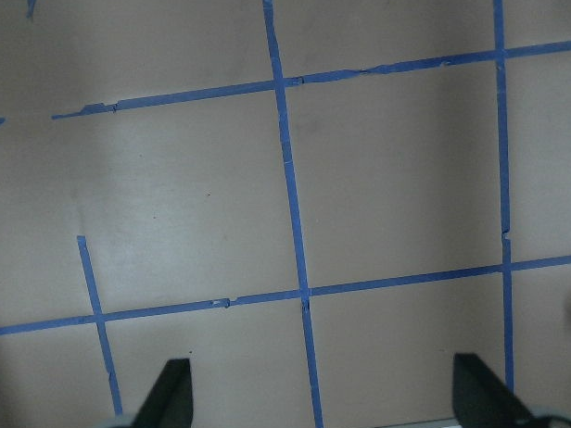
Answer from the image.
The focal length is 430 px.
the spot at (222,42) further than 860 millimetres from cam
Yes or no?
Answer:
No.
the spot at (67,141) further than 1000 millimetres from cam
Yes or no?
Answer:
No.
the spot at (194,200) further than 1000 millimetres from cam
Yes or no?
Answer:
No.
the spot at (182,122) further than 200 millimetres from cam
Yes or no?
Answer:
Yes.
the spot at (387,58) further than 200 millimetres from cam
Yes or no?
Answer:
Yes.
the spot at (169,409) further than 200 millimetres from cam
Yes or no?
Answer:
No.
